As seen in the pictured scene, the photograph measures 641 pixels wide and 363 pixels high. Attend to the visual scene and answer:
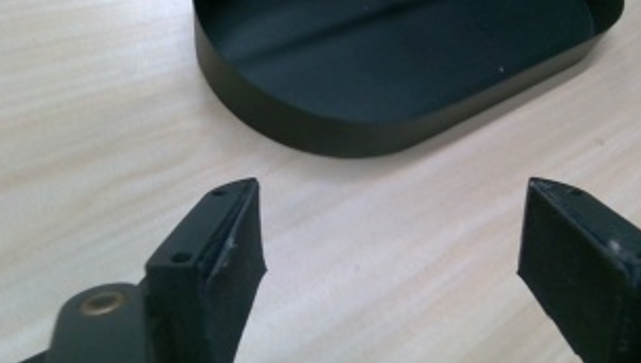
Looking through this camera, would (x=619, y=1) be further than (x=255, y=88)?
Yes

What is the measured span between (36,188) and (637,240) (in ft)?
0.659

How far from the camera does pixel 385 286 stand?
0.616 feet

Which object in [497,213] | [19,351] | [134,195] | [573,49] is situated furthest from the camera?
[573,49]

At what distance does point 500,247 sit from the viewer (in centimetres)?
20.7

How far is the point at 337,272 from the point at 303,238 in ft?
0.066

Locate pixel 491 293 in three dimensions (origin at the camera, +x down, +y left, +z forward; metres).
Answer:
(0.049, -0.075, 0.194)

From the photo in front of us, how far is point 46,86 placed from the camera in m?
0.211

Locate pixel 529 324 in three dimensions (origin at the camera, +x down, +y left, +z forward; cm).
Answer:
(6.2, -9.0, 18.9)

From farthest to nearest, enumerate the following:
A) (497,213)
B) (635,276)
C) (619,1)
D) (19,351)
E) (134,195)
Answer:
(619,1), (497,213), (134,195), (19,351), (635,276)

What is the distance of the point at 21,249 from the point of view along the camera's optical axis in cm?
17.3

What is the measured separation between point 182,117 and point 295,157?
56 millimetres

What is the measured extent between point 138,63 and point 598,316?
8.67 inches

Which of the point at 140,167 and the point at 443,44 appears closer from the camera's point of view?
the point at 140,167

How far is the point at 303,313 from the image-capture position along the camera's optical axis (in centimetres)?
17.7

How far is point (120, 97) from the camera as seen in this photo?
21.5 cm

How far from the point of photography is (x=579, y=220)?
0.258 ft

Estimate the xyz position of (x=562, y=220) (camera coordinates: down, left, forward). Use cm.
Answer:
(0.7, -4.6, 8.2)

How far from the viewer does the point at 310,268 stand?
0.613 feet

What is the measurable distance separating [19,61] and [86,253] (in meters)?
0.105

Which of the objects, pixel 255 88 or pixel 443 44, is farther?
pixel 443 44

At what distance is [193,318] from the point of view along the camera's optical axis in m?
0.071

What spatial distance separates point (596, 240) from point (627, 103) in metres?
0.263
